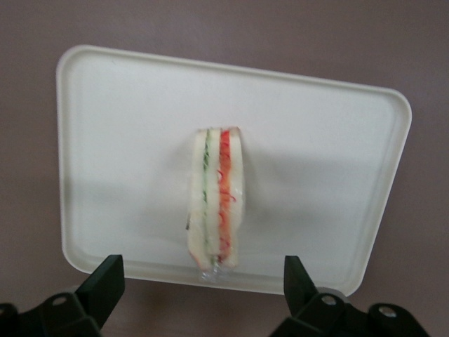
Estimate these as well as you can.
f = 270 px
Quick question, how long is the tray near <127, 140>?
Around 38.7 centimetres.
Could you estimate how far the sandwich near <217, 199> is from the camera?
Around 25.7 centimetres.
How wide is the sandwich near <217, 199>, for grasping purposes?
Around 5.2 centimetres.
Would you mind estimating how wide the tray near <127, 140> is?
Around 27.1 centimetres.
what length is the sandwich near <217, 199>
Around 14.9 centimetres.
